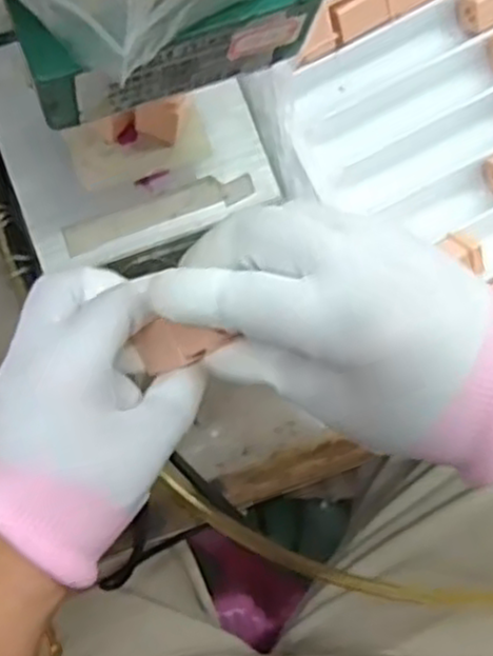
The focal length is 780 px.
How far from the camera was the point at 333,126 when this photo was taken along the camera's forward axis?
0.461 meters

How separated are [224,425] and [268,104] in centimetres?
16.3

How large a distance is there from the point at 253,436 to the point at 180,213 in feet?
0.398

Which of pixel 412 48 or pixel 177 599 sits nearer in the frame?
pixel 412 48

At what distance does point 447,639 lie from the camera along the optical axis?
0.474m

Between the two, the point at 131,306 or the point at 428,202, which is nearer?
the point at 131,306

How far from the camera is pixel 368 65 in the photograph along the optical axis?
0.470 meters

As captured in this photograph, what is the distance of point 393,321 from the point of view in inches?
9.78

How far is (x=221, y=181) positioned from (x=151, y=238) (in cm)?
4.5

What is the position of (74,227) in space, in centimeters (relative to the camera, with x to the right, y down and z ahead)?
(-8.5, -4.7, 38.0)

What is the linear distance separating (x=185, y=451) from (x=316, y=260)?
17.6 centimetres

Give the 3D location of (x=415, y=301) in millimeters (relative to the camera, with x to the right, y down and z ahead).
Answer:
(50, -6, 250)

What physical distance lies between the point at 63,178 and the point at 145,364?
0.110 metres

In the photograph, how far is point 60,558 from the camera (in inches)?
10.49

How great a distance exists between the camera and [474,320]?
0.855 ft

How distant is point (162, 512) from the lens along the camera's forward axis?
37.0 cm

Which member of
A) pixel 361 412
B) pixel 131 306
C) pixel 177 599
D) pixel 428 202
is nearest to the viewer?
pixel 361 412

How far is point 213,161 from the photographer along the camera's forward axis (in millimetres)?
399

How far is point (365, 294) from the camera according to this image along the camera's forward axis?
24.9cm

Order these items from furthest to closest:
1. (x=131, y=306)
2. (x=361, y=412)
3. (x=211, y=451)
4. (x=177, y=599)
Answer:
1. (x=177, y=599)
2. (x=211, y=451)
3. (x=131, y=306)
4. (x=361, y=412)

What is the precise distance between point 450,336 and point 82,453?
5.32 inches

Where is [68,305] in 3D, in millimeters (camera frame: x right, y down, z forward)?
(-72, -8, 311)

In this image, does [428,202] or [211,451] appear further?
[428,202]
